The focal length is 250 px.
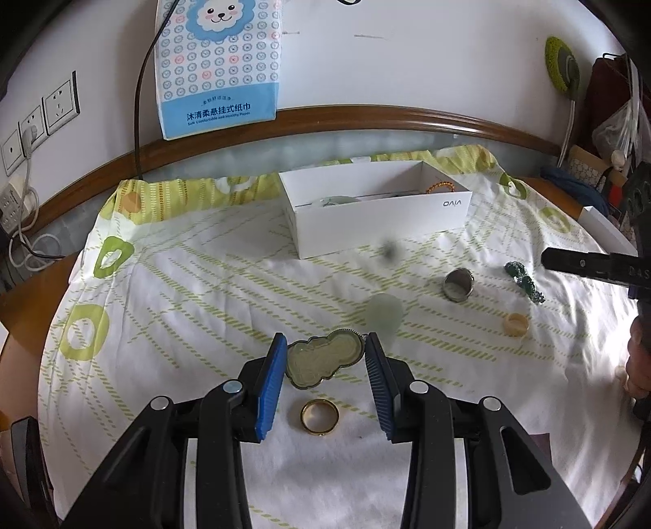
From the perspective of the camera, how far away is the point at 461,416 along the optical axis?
0.066m

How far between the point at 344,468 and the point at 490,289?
0.178 m

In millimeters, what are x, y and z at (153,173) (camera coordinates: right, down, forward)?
(-261, -155, 288)

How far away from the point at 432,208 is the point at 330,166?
0.120m

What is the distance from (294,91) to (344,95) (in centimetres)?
8.0

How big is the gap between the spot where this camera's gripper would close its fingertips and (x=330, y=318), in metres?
0.042

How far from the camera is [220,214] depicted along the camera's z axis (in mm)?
274

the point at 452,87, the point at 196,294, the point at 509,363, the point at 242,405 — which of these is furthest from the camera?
the point at 452,87

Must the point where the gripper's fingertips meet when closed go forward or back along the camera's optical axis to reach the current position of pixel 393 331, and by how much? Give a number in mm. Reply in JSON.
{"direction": "forward", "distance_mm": 32}

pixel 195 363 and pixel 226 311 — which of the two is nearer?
pixel 195 363

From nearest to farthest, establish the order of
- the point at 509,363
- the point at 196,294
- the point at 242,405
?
the point at 242,405 < the point at 509,363 < the point at 196,294

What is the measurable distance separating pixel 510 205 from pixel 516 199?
52mm

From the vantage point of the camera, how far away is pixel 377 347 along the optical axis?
10.6 centimetres

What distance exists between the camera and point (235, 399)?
0.234ft

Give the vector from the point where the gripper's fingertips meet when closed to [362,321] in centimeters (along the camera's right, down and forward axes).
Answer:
(2.5, -0.4, 3.8)

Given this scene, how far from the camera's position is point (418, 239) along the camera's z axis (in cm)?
23.3

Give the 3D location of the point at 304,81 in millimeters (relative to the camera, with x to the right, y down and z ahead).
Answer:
(-33, -291, 289)

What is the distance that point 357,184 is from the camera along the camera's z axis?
282 millimetres

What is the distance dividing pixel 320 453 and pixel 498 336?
0.483 ft

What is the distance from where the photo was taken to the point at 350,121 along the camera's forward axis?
319mm

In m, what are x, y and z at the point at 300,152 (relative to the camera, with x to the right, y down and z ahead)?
(-0.042, -0.197, 0.361)

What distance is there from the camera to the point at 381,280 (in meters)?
0.196

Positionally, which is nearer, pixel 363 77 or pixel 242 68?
pixel 242 68

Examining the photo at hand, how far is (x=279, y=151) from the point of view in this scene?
1.146ft

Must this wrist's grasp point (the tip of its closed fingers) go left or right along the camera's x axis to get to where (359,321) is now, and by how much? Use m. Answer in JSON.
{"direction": "right", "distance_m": 0.023}

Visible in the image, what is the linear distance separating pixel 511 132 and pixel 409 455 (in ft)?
2.146
